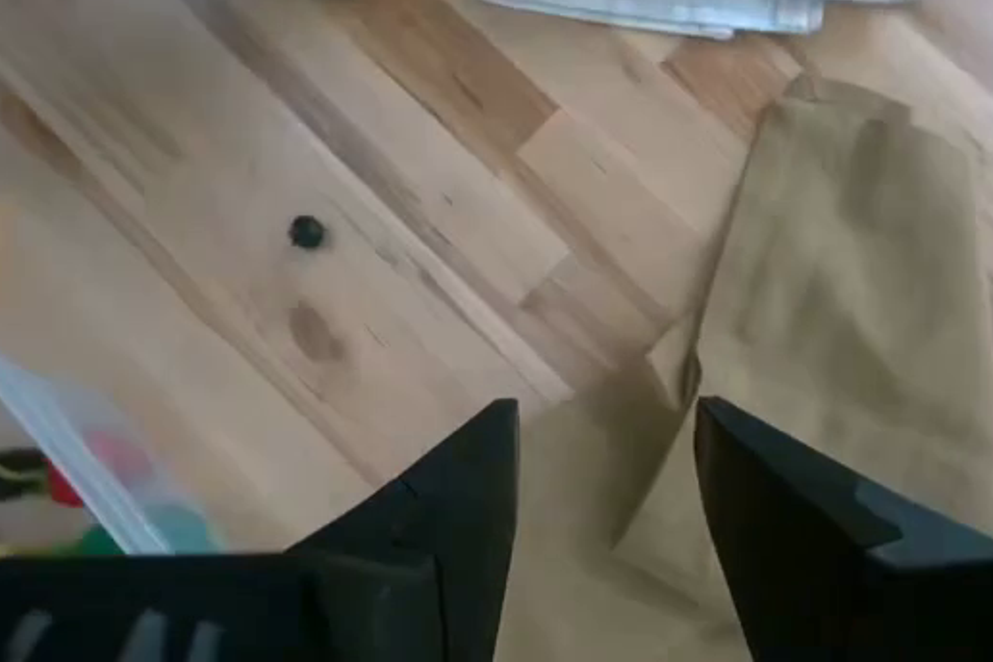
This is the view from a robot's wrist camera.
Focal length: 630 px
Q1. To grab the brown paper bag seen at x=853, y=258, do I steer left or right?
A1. right

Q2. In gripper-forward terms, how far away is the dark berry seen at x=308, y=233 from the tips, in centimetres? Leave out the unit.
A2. 18.1

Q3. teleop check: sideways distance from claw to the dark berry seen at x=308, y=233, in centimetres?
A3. 12.3 left

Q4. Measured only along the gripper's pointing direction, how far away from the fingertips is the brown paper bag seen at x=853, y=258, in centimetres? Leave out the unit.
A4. 16.2

